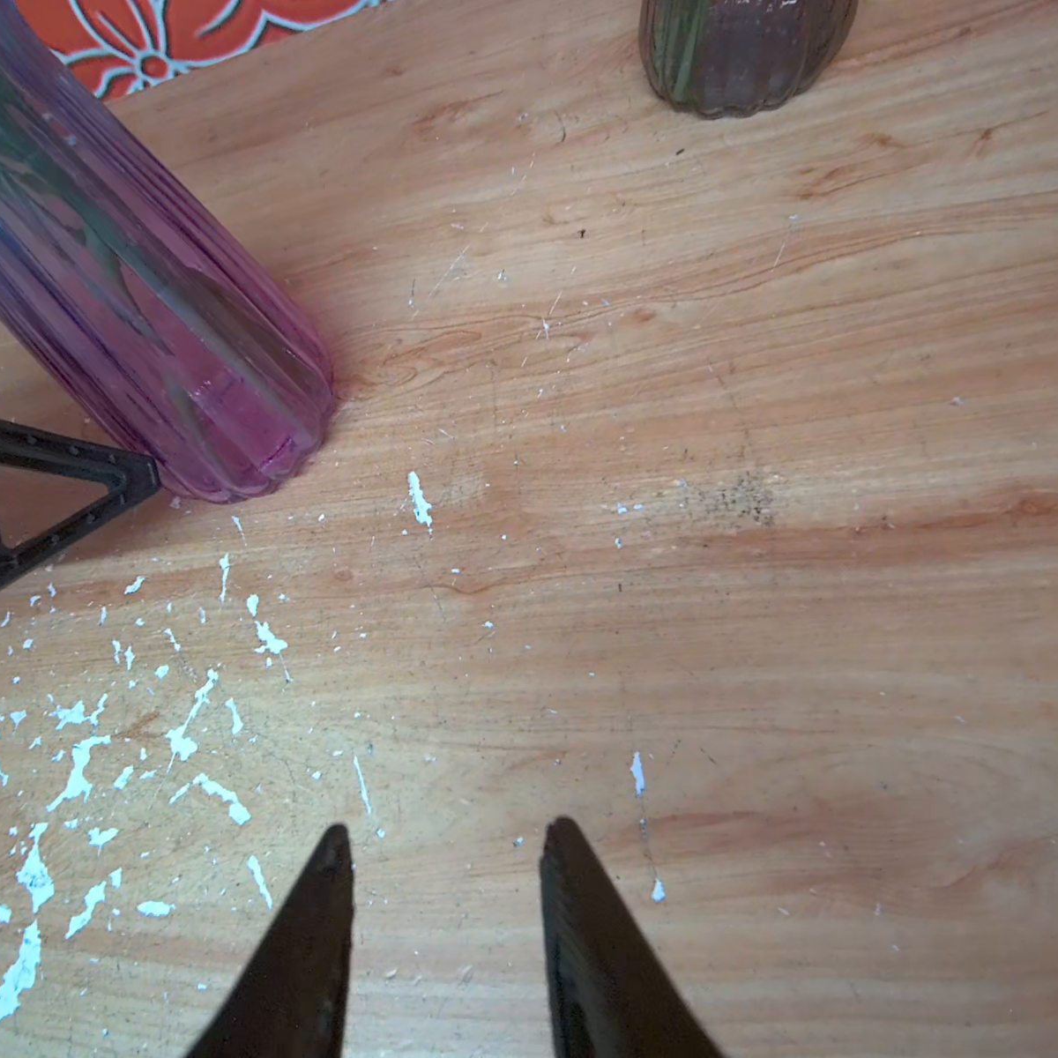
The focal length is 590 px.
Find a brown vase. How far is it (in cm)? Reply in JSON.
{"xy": [732, 56], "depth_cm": 29.6}
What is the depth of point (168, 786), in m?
0.254
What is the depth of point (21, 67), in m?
0.169
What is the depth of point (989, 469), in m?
0.216
